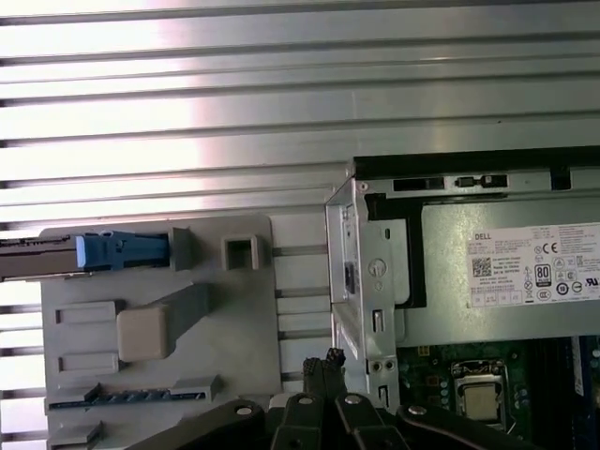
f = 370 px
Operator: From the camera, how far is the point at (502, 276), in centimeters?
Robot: 20.1 cm or so.
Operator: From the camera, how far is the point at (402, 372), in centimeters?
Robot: 33.5 cm or so.
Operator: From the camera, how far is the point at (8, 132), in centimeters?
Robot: 35.4 cm or so.
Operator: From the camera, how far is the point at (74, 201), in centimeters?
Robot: 35.4 cm or so.
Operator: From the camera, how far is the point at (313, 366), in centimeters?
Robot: 16.0 cm or so.
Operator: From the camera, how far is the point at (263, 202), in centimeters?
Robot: 35.7 cm or so.
